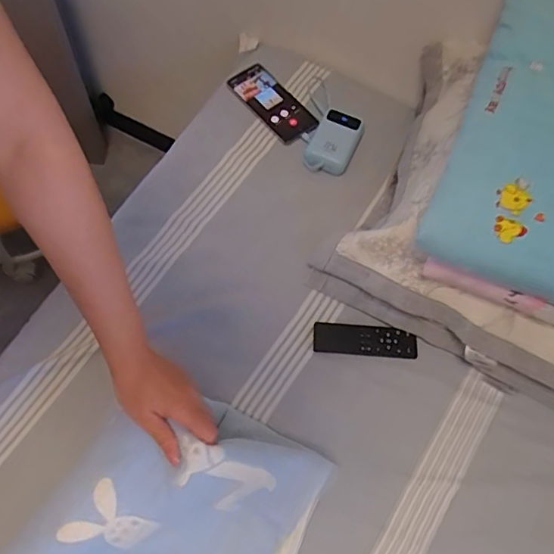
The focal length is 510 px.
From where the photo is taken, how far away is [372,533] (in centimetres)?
59.6

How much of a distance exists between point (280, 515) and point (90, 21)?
3.342 ft

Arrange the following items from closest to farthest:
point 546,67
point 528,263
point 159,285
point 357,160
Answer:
1. point 528,263
2. point 546,67
3. point 159,285
4. point 357,160

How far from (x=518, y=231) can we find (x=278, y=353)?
0.330 m

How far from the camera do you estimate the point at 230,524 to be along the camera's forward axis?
0.551m

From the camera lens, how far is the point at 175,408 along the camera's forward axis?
486mm

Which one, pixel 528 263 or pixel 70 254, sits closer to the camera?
pixel 70 254

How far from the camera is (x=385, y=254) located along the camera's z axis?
25.89 inches

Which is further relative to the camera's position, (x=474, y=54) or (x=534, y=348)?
(x=474, y=54)

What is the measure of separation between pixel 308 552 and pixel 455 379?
0.285 m

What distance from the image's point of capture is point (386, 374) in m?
0.674

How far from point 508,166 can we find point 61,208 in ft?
1.390

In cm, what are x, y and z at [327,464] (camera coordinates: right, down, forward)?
(5.6, 21.0, 57.2)

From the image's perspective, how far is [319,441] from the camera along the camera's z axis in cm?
63.5

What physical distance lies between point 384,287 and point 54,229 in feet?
1.342

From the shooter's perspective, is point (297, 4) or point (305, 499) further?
point (297, 4)

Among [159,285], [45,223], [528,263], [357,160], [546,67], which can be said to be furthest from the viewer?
[357,160]

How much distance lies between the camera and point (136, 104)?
122.2cm

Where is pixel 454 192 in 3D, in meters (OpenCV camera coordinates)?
(0.180, -0.085, 0.531)

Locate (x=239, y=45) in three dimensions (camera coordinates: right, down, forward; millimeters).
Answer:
(-67, -411, 927)

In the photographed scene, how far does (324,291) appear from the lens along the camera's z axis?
737 mm

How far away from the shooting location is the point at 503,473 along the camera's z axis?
62.7 cm

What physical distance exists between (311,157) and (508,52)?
0.994 feet
